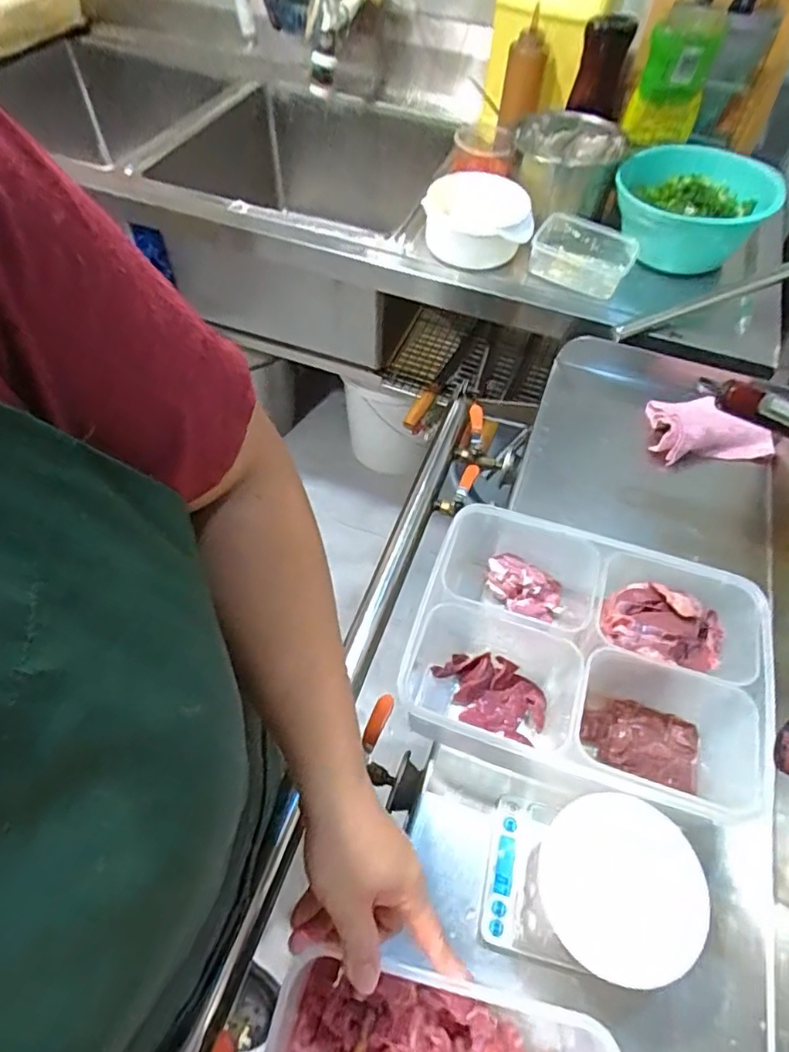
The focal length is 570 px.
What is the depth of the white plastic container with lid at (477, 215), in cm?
84.5
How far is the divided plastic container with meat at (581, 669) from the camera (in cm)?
52.5
